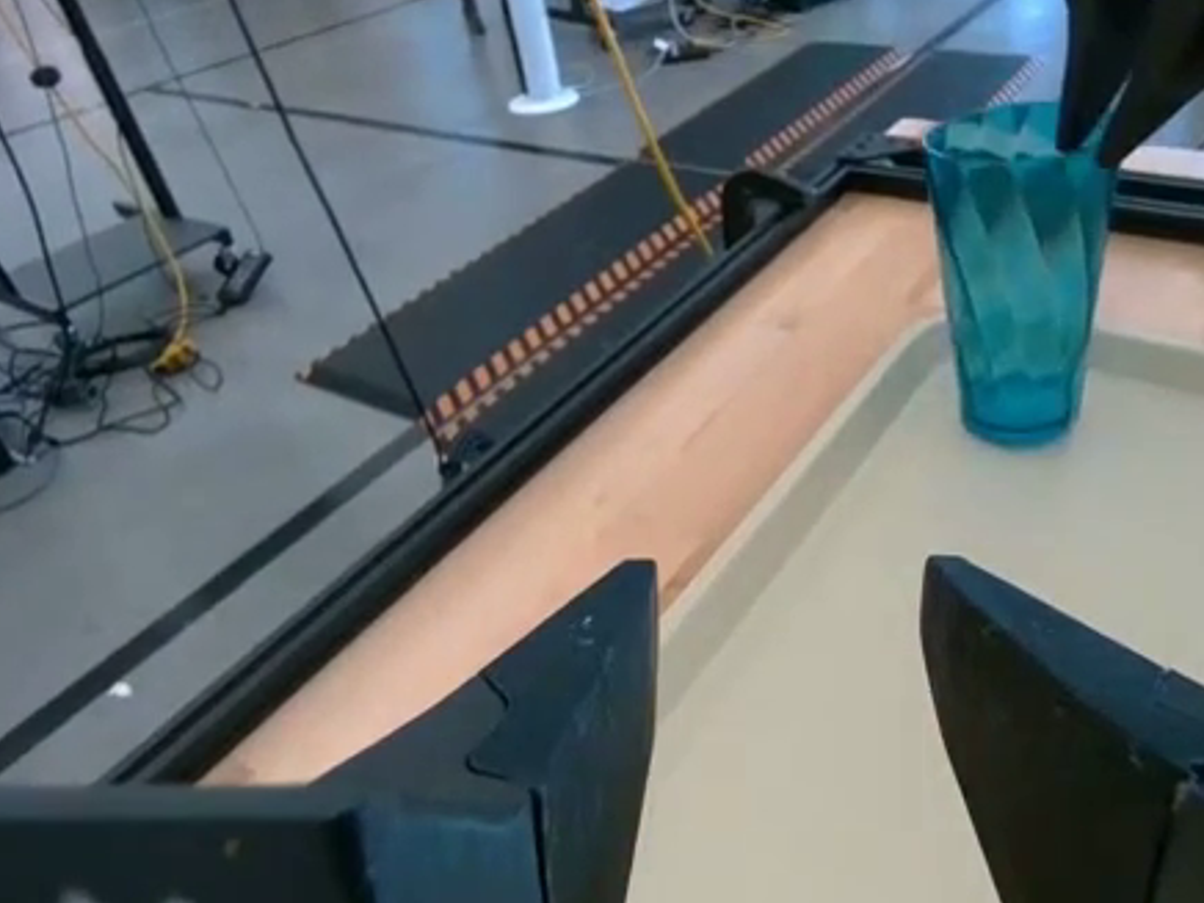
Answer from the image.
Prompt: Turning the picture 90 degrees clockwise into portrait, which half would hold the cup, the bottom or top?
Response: bottom

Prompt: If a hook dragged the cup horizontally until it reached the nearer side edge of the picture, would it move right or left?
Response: right

